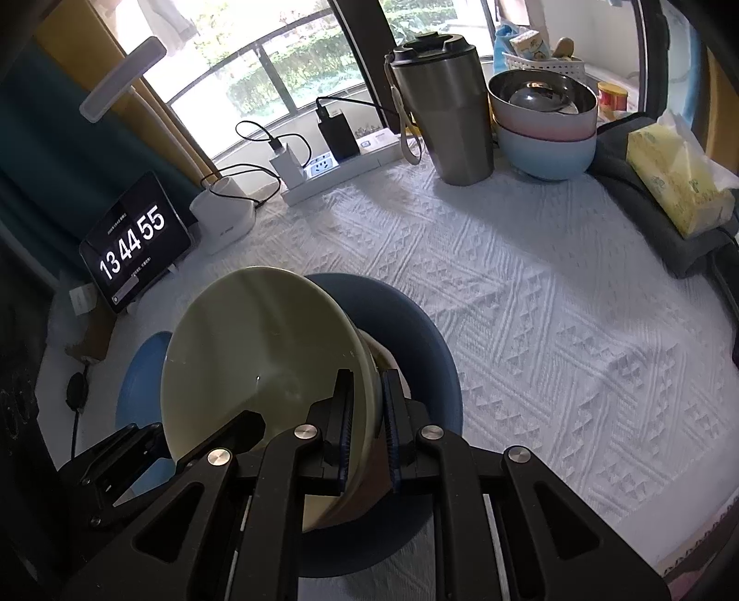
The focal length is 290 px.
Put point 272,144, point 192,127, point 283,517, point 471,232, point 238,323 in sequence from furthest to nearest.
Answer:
point 192,127 → point 272,144 → point 471,232 → point 238,323 → point 283,517

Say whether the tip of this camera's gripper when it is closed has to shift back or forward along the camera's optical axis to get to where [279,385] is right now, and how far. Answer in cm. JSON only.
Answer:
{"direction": "forward", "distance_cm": 3.1}

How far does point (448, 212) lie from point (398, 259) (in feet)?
0.249

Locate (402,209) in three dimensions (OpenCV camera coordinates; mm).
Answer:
(41, -102, 300)

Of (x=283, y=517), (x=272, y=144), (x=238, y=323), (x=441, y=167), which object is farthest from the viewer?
(x=272, y=144)

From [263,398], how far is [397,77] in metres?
0.291

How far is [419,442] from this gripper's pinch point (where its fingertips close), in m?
0.056

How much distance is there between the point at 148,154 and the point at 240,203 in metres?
0.200

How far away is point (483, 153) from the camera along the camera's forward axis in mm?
252

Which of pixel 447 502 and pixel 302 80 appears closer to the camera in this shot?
pixel 447 502

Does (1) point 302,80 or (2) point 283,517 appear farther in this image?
(1) point 302,80

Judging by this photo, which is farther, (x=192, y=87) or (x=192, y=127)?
(x=192, y=127)

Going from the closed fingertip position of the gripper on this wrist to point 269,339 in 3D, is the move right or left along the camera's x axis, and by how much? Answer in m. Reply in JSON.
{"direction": "left", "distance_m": 0.055}

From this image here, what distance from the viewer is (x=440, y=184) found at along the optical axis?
0.302 m

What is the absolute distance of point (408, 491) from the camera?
0.212ft

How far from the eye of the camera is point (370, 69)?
1.203 ft

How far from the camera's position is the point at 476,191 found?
0.276 m

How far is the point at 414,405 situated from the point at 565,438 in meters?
0.128

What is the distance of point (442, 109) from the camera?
0.214 metres

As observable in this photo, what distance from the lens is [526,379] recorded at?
0.166m

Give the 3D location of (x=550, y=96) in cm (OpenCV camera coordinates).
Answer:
(19.5, -21.6, 19.2)

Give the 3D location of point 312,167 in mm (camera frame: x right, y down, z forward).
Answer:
(-78, -200, 383)

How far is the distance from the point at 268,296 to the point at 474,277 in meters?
0.164

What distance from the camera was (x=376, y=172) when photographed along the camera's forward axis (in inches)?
14.16

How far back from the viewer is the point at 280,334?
0.495 ft

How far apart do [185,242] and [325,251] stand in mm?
290

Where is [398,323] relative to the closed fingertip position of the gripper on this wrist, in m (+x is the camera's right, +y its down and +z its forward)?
(0.015, -0.026, 0.012)
